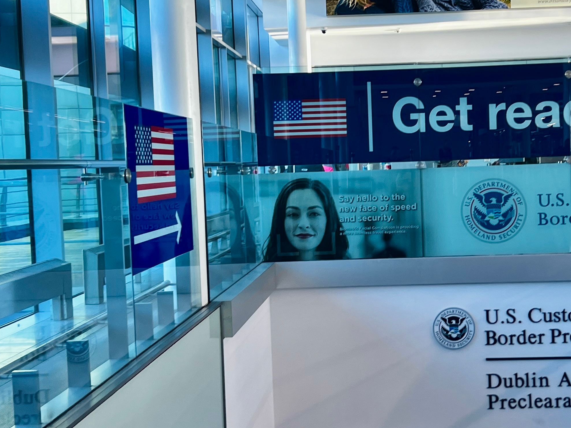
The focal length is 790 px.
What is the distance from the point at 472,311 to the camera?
6300 mm

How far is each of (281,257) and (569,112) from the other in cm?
264

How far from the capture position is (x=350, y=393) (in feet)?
21.2

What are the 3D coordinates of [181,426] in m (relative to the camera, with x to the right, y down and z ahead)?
(-0.47, 0.98, 3.77)

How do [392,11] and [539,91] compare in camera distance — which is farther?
[392,11]

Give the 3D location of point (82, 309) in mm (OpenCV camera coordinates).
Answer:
(-694, 331, 2856)

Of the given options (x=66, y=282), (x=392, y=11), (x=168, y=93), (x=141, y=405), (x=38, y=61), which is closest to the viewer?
(x=66, y=282)

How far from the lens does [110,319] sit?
3.08 meters

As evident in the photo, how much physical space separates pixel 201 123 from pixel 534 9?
420 inches

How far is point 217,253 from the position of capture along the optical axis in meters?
5.02

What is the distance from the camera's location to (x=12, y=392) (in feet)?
7.46

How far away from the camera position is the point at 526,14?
1380 centimetres

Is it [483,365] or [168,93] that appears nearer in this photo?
[168,93]

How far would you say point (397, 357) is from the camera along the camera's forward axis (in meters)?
6.41

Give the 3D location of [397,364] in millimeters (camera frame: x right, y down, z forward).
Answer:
(916, 1224, 6416)

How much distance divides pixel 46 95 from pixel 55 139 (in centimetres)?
15

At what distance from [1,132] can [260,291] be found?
12.2 ft

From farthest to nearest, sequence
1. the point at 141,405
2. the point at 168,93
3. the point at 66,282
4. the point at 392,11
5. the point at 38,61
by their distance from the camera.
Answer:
the point at 392,11 → the point at 38,61 → the point at 168,93 → the point at 141,405 → the point at 66,282

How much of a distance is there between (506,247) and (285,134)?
6.68 feet

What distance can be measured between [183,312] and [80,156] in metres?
1.50

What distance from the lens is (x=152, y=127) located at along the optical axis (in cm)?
369

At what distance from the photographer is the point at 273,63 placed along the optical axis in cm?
1760
